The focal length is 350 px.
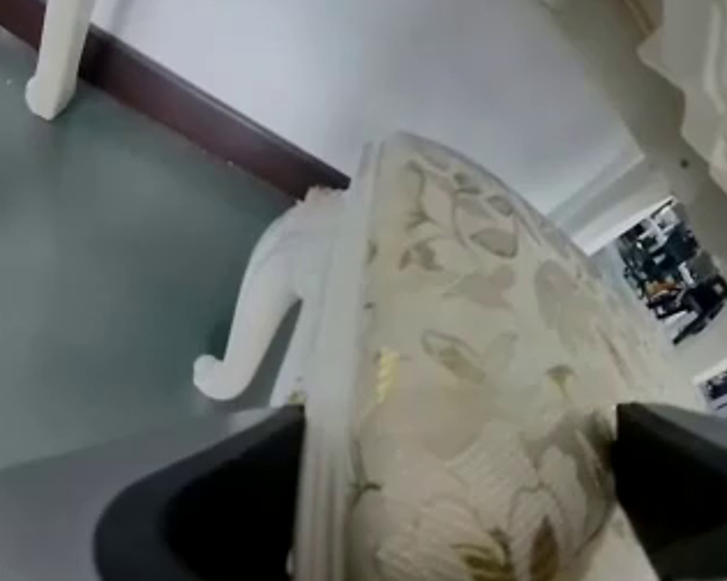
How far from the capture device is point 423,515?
7.9cm

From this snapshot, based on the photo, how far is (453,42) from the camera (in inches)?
16.98

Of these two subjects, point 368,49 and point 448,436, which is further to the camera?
point 368,49

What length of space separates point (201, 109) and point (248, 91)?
12.8cm

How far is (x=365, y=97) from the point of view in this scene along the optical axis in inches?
21.28

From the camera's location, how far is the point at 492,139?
561 millimetres

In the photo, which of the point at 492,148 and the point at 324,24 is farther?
the point at 492,148

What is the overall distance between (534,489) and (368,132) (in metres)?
0.615

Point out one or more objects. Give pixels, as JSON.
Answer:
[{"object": "dark skirting", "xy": [125, 72]}]

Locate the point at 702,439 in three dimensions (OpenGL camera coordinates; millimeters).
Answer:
(73, -38, -53)

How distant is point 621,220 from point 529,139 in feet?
0.894

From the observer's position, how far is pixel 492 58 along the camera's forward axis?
438 mm

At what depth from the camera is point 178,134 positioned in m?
0.705

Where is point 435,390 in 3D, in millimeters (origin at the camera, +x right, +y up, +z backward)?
(19, -29, -97)

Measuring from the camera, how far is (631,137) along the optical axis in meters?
0.500

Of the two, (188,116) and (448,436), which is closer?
(448,436)

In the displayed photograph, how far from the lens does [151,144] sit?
0.672 meters

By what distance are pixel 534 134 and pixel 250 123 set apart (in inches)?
21.11
